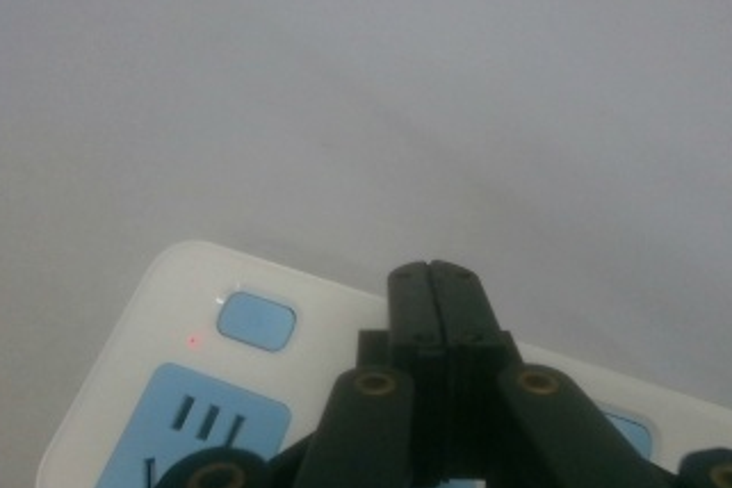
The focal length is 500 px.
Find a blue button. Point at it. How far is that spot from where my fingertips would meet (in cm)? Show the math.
Where the fingertips would meet: at (423, 297), depth ≈ 11.2 cm
Blue button: at (256, 320), depth ≈ 12.0 cm
Ahead = object depth − fingertip depth = 12.0 − 11.2 = 0.8 cm
Right of the fingertips ≈ -4.0 cm
Down from the fingertips ≈ 0.6 cm
Total distance = √(ahead² + right² + down²) = √(0.8² + (-4.0)² + 0.6²) = 4.1 cm
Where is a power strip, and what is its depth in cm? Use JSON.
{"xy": [229, 352], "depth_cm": 11.7}
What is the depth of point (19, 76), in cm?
18.6
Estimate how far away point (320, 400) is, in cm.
11.2
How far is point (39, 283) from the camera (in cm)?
15.5
